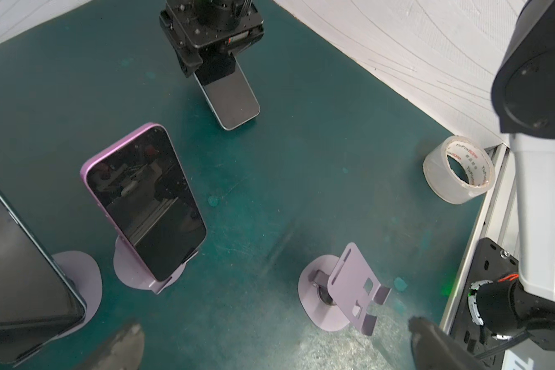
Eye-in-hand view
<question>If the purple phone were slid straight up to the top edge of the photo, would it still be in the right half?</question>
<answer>no</answer>
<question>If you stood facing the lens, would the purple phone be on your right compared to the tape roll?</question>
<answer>yes</answer>
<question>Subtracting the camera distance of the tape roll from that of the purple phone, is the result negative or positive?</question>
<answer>negative</answer>
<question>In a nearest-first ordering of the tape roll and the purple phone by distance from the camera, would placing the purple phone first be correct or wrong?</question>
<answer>correct</answer>
